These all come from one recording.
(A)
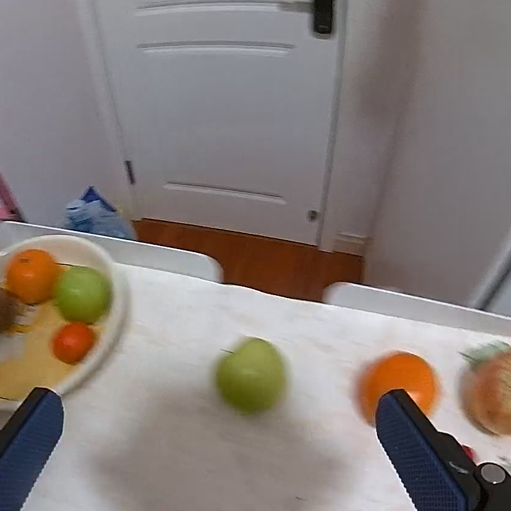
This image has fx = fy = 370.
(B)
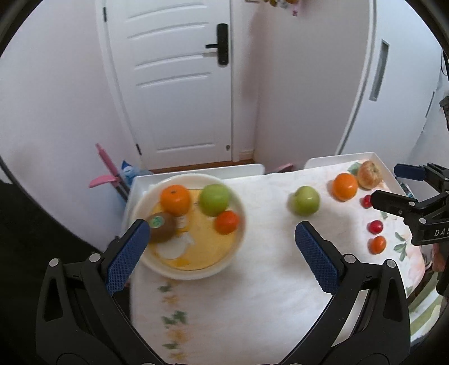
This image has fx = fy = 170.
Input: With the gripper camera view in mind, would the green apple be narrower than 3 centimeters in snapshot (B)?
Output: No.
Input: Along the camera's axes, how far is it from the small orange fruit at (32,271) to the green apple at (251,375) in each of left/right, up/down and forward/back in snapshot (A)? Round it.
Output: 20 centimeters right / 8 centimeters down / 8 centimeters back.
